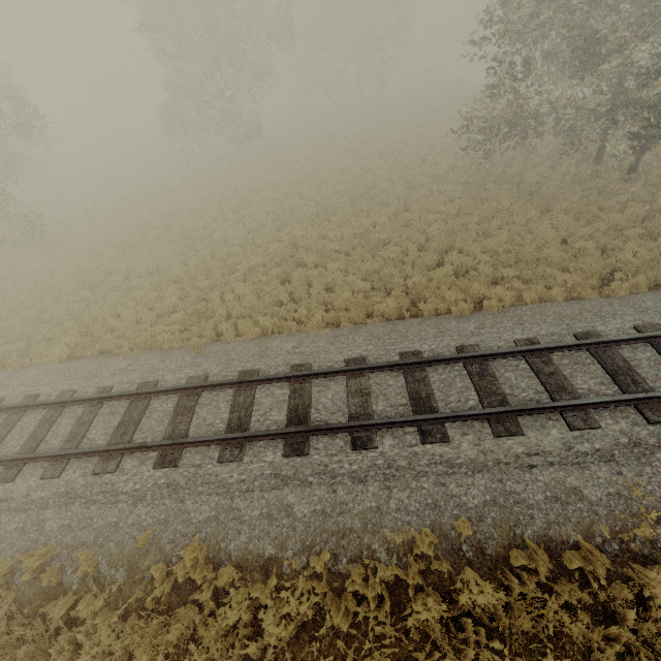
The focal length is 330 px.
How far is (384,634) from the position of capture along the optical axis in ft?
16.6

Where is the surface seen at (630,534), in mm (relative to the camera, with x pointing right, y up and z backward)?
(4734, -3219, -5215)

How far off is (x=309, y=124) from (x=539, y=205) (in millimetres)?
28642

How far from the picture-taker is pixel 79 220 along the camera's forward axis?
21.8 meters

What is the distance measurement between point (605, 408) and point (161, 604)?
8.79 m

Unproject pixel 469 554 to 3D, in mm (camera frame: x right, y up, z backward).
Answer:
(2271, -3655, -5402)

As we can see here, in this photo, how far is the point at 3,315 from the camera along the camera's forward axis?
13.6 meters

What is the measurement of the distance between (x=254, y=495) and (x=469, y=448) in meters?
4.21

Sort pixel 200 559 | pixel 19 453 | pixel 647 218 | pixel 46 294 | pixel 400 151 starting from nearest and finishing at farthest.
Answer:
pixel 200 559 → pixel 19 453 → pixel 647 218 → pixel 46 294 → pixel 400 151

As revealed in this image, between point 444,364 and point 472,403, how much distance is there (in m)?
1.14

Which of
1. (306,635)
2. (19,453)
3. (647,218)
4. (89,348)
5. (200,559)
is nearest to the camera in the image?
(306,635)

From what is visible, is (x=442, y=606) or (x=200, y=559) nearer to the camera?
(x=442, y=606)

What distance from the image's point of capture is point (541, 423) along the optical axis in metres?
6.45

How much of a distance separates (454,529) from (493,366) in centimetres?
370

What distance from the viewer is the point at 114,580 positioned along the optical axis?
5.85 m

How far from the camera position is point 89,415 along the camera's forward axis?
26.9 feet

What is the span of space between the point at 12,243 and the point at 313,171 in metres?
17.5

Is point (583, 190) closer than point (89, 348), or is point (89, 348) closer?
point (89, 348)

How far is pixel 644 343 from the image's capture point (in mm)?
7523

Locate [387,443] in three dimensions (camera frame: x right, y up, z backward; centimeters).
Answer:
(114, -226, -660)

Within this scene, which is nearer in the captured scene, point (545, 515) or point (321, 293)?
point (545, 515)

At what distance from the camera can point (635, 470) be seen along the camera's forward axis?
5.74m

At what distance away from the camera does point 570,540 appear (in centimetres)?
530
